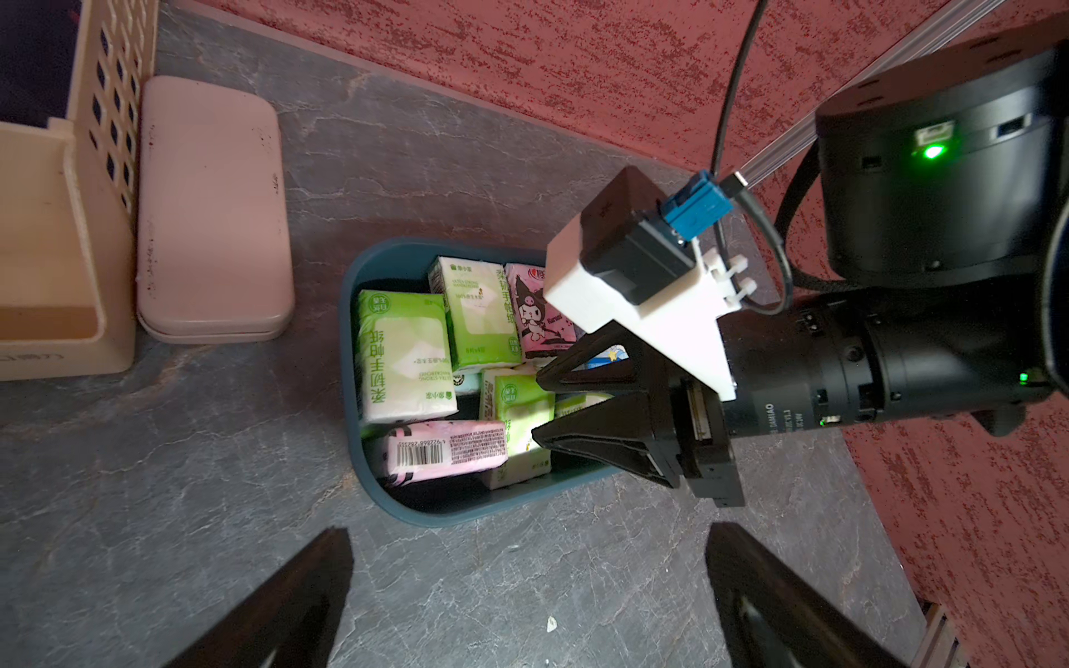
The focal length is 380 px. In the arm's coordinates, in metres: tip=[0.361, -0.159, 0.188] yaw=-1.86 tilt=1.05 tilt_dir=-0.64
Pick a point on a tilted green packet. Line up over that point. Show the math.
Tilted green packet: pixel (520, 405)
Spot straight below the gripper: (381, 545)
Gap right in the picture ≈ 0.066 m
Gap up in the picture ≈ 0.077 m
Picture right, in the arm's axes = (cos(yaw), sin(yaw)) = (cos(-1.86), sin(-1.86)) = (-0.285, -0.958)
Picture up, in the arm's axes = (-sin(yaw), cos(yaw)) = (0.958, -0.285)
Move = gap right × picture right + gap up × picture up = 0.066 × (-0.285, -0.958) + 0.077 × (0.958, -0.285) = (0.055, -0.085) m
New position = tip + move = (0.361, -0.159) + (0.055, -0.085) = (0.416, -0.244) m
Length of the move = √(0.055² + (-0.085)²) = 0.101 m
Lined up before the move (within 0.02 m)? 0.101 ≥ 0.02, so no
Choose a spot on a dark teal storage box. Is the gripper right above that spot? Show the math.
Dark teal storage box: pixel (349, 346)
Spot straight below the gripper: (381, 545)
Gap right in the picture ≈ -0.045 m
Gap up in the picture ≈ 0.088 m
Picture right, in the arm's axes = (cos(yaw), sin(yaw)) = (cos(-1.86), sin(-1.86)) = (-0.285, -0.958)
Picture up, in the arm's axes = (-sin(yaw), cos(yaw)) = (0.958, -0.285)
Move = gap right × picture right + gap up × picture up = -0.045 × (-0.285, -0.958) + 0.088 × (0.958, -0.285) = (0.097, 0.018) m
New position = tip + move = (0.361, -0.159) + (0.097, 0.018) = (0.458, -0.141) m
Length of the move = √(0.097² + 0.018²) = 0.099 m
Lined up (within 0.02 m)? 0.099 ≥ 0.02, so no
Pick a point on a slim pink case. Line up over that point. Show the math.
Slim pink case: pixel (214, 215)
Spot straight below the gripper: (381, 545)
Gap right in the picture ≈ -0.129 m
Gap up in the picture ≈ 0.161 m
Picture right, in the arm's axes = (cos(yaw), sin(yaw)) = (cos(-1.86), sin(-1.86)) = (-0.285, -0.958)
Picture up, in the arm's axes = (-sin(yaw), cos(yaw)) = (0.958, -0.285)
Move = gap right × picture right + gap up × picture up = -0.129 × (-0.285, -0.958) + 0.161 × (0.958, -0.285) = (0.191, 0.078) m
New position = tip + move = (0.361, -0.159) + (0.191, 0.078) = (0.552, -0.081) m
Length of the move = √(0.191² + 0.078²) = 0.206 m
Lined up before the move (within 0.02 m)? 0.206 ≥ 0.02, so no
